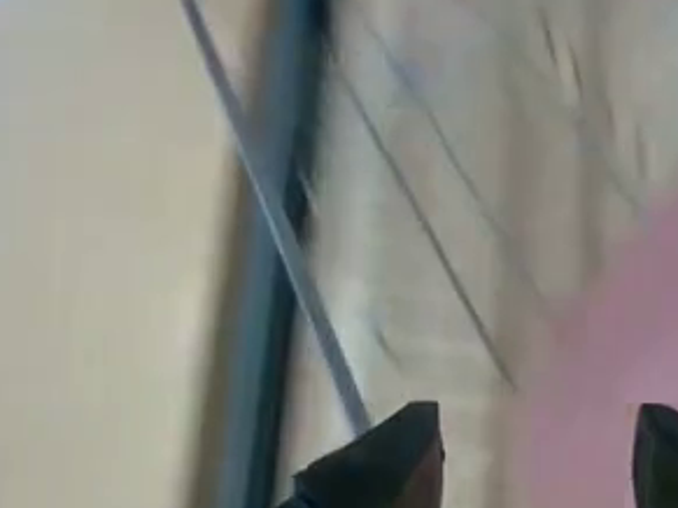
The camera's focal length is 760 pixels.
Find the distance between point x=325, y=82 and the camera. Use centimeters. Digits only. 53.0
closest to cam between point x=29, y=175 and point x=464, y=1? point x=464, y=1
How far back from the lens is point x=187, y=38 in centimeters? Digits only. 68.0
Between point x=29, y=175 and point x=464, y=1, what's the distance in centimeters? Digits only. 52.0
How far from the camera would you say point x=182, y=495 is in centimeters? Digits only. 50.3
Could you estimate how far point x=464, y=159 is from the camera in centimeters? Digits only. 42.2
